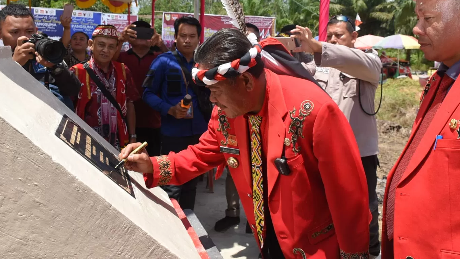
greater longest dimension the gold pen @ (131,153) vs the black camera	The black camera.
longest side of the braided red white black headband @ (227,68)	0.25 m.
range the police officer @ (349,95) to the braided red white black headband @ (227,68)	1.38 m.
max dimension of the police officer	1.44 m.
